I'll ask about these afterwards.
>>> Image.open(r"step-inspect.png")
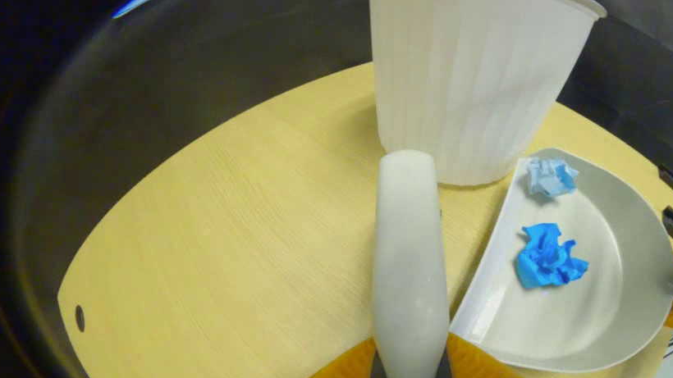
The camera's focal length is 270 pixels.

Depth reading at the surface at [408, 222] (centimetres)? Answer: 12.7
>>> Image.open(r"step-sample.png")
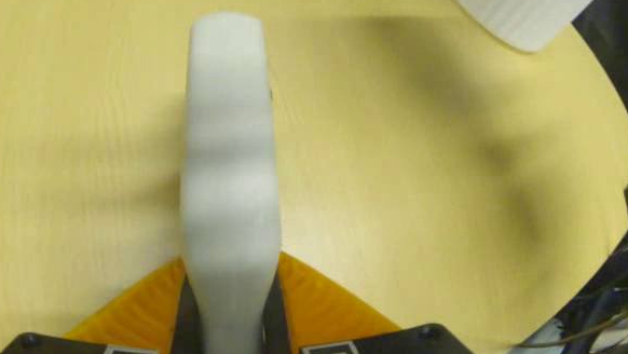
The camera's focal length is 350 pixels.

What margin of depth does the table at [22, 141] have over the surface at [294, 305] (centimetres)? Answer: 6.6
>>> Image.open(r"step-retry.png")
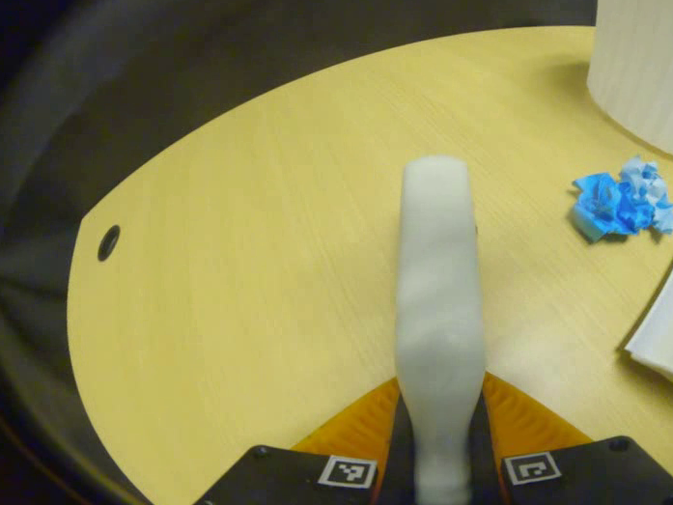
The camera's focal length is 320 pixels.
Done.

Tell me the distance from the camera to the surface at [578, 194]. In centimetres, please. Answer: 16.7
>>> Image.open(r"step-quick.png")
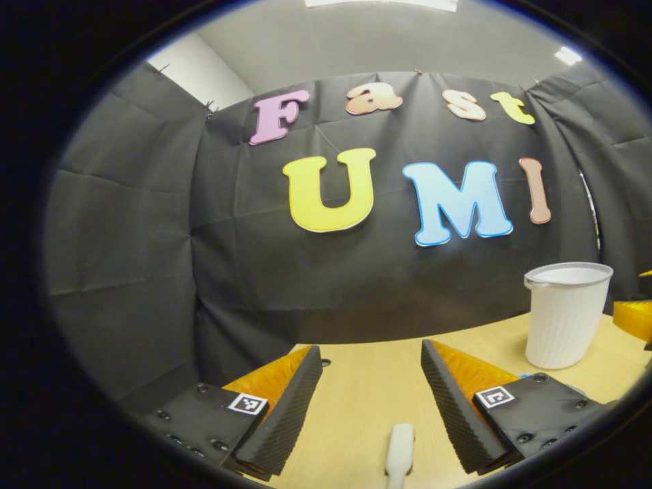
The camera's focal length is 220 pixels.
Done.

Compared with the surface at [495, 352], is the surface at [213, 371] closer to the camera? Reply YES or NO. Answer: NO
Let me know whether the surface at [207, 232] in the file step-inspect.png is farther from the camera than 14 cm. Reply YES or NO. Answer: YES
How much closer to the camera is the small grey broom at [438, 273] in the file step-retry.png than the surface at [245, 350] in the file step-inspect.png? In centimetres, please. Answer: 7.6
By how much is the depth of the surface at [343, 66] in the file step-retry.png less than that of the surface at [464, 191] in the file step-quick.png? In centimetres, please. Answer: 25.2
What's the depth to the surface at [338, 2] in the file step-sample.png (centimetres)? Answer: 33.4
